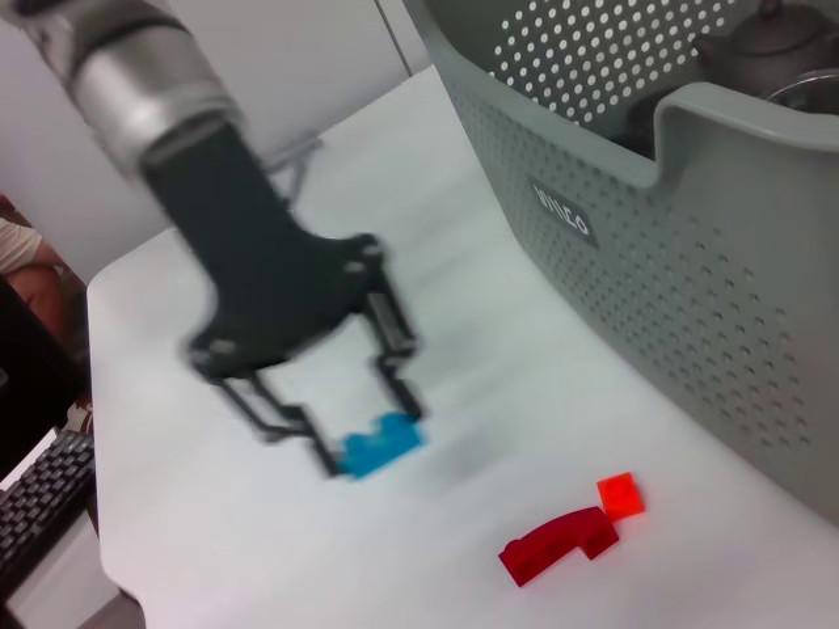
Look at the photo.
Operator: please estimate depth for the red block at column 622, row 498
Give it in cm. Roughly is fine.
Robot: 34
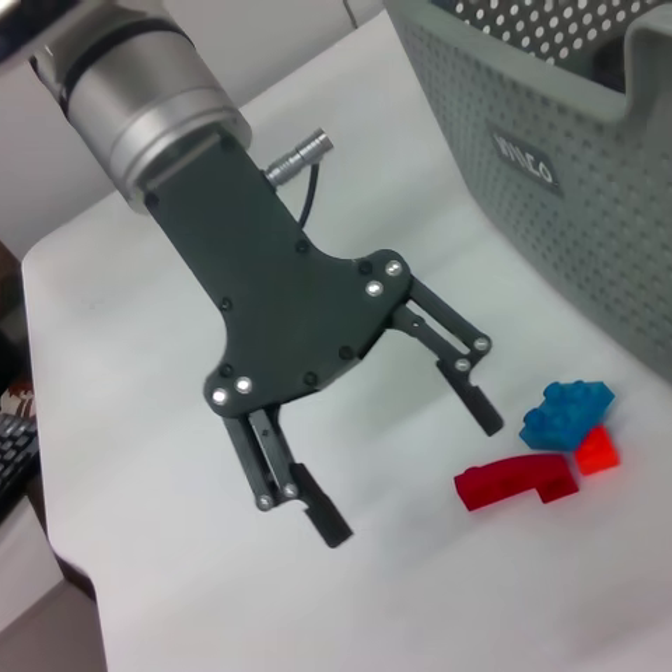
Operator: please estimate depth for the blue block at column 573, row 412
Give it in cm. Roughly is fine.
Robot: 35
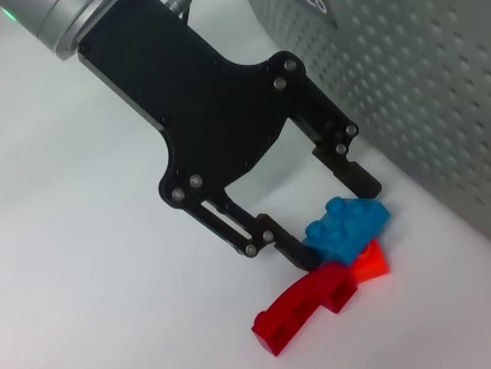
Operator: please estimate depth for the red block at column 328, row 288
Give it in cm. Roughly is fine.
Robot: 33
